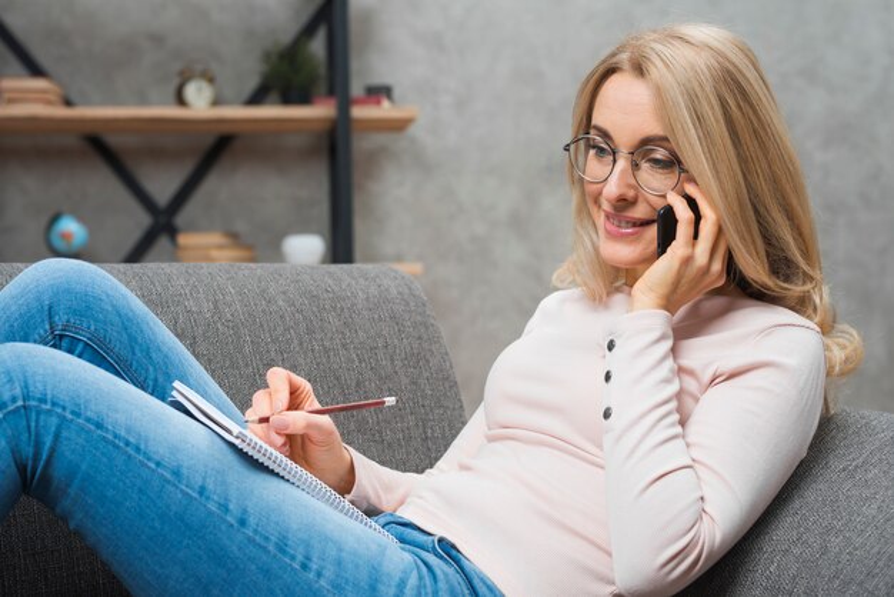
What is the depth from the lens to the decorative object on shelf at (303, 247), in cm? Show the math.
Edge pixels: (280, 248), (326, 248)
Real size parallel to the image plane ≈ 13.7 cm
Size in pixels = 326 - 280 = 46 px
Focal length ≈ 1090 px
Distance from the camera = focal length × real size / size in pixels = 1090 × 13.7 / 46 = 324.6 cm
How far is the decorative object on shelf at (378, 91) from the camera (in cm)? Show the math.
Edge pixels: (364, 86), (393, 94)
Real size parallel to the image plane ≈ 9.2 cm
Size in pixels = √((393 - 364)² + (94 - 86)²) = 30 px
Distance from the camera = focal length × real size / size in pixels = 1090 × 9.2 / 30 = 334.3 cm
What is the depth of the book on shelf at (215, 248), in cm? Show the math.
Edge pixels: (175, 247), (253, 248)
Real size parallel to the image plane ≈ 22.7 cm
Size in pixels = √((253 - 175)² + (248 - 247)²) = 78 px
Distance from the camera = focal length × real size / size in pixels = 1090 × 22.7 / 78 = 317.2 cm
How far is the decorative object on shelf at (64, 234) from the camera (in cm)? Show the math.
Edge pixels: (66, 213), (66, 257)
Real size parallel to the image plane ≈ 13.0 cm
Size in pixels = 257 - 213 = 44 px
Distance from the camera = focal length × real size / size in pixels = 1090 × 13.0 / 44 = 322.0 cm
